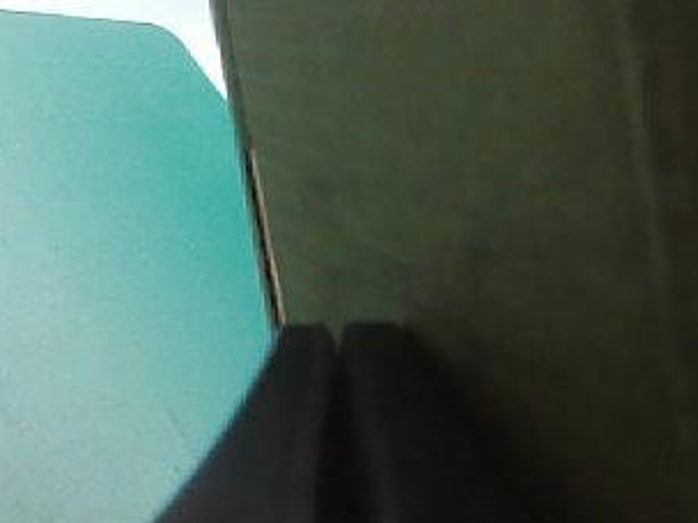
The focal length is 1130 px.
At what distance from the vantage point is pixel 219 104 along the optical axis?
3.113 feet

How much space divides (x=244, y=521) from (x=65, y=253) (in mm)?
634

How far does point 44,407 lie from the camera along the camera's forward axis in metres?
0.606

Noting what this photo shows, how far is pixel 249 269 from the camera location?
820 millimetres

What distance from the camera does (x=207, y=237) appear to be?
0.809 meters

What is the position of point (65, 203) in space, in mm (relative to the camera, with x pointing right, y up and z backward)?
(-181, 37, -725)

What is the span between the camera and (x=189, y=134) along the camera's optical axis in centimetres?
88.5

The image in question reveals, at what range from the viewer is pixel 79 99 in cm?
81.2

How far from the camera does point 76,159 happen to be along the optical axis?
763 millimetres

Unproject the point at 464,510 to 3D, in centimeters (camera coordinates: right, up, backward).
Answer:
(0.8, -1.8, -8.4)

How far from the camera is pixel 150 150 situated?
0.833 m

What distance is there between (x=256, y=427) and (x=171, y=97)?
83.1cm

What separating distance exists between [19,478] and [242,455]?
507mm

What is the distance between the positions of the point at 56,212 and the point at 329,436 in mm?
642

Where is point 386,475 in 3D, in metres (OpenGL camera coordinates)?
(0.003, -0.016, -0.089)

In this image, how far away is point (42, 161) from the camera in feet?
2.414
